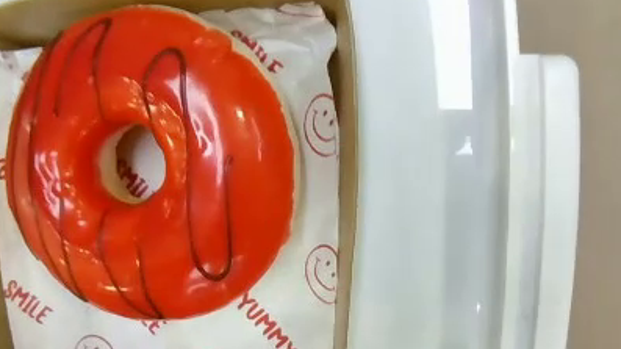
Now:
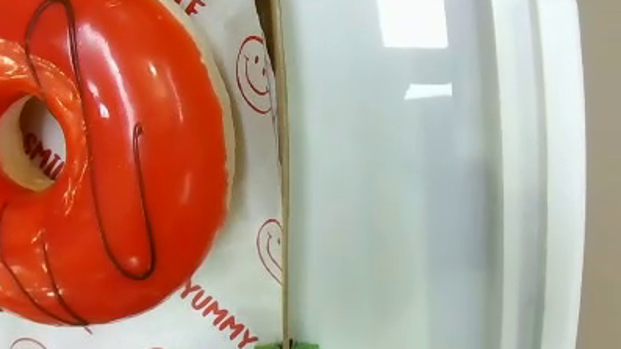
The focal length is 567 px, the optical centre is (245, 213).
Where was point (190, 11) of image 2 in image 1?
[271, 71]
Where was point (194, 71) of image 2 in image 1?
[275, 118]
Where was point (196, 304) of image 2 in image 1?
[250, 314]
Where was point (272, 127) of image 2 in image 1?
[335, 167]
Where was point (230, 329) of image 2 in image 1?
[277, 339]
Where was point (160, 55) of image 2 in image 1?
[248, 103]
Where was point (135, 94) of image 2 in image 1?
[227, 132]
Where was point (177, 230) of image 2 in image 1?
[250, 243]
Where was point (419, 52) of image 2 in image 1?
[451, 117]
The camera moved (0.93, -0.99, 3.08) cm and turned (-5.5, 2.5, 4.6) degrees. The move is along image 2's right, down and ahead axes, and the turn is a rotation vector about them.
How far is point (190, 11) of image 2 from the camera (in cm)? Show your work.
Same point in image 1: (271, 71)
Lens distortion: too large to triangulate
Depth by eye: about 12.9 cm
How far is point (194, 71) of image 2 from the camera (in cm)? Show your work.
Same point in image 1: (275, 118)
Lens distortion: small
With the camera's turn undone = (275, 118) rotated by (5.5, -2.5, -4.6) degrees = (241, 60)
Parallax in x = 241 - 194 = 47 px
Pixels from centre = 241 - 245 = -4 px
Depth = (focal length * move right - pixels from centre * move ahead) / parallax = (567 * 0.93 - (-4) * 3.08) / 47 = (527.31 - (-12.32)) / 47 = 539.63 / 47 = 11.5 cm
